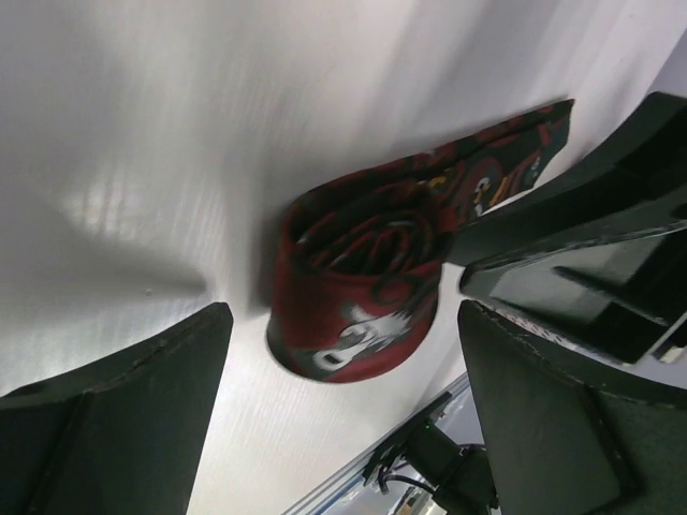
- Along the camera's depth axis, how much farther is the point at [647, 157] than the point at [587, 439] (metres)?
- 0.113 m
- If you measured from the camera, would the point at [126, 456] or the roll at pixel [344, 323] be closer?
- The point at [126, 456]
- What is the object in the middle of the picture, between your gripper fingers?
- It is a rolled-up piece of dark red and black patterned fabric with a loose end sticking out.
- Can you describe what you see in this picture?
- A rolled-up dark red and black patterned cloth with its end trailing to the upper right sits on a pale surface between black gripper fingers, with some dark equipment and cables near the bottom edge.
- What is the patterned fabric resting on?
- The patterned fabric is resting on a pale, smooth surface.
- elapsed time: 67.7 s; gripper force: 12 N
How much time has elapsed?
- 67.7 s
